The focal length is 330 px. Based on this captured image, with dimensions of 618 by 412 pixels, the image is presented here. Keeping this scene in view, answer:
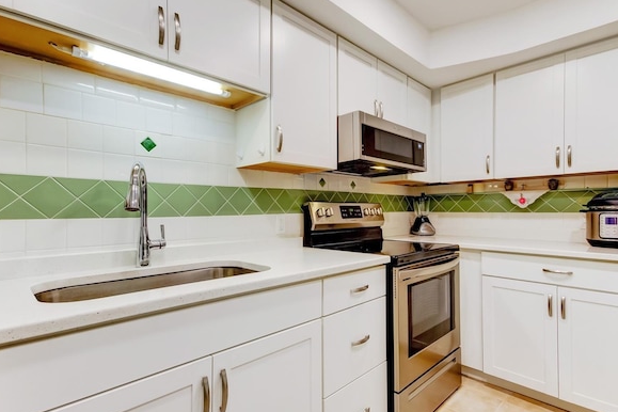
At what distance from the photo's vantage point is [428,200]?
300 cm

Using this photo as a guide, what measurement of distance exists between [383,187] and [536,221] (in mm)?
1144

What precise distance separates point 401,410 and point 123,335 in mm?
1374

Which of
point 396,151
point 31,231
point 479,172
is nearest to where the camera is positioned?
point 31,231

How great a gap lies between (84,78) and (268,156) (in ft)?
2.56

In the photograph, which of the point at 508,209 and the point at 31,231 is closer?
the point at 31,231

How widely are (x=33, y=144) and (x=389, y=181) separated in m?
2.14

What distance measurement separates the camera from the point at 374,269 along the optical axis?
156cm

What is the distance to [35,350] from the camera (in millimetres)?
720

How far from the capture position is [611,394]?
1.61 metres

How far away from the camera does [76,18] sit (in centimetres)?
104

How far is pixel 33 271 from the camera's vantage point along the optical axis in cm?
117

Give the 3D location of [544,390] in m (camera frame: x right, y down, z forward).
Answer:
(1.32, 1.03, 1.81)

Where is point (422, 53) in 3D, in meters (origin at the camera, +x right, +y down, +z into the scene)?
(0.78, -1.05, 2.21)

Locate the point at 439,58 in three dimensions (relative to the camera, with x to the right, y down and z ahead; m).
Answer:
(0.93, -1.05, 2.28)

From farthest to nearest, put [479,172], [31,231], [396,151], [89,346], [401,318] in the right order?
[479,172]
[396,151]
[401,318]
[31,231]
[89,346]

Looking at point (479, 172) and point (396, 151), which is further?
point (479, 172)

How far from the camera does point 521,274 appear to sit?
1886 mm

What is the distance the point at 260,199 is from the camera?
1862mm

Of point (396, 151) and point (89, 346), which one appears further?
point (396, 151)

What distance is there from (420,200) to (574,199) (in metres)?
1.13

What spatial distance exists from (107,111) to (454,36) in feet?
7.20

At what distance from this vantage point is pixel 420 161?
2202mm
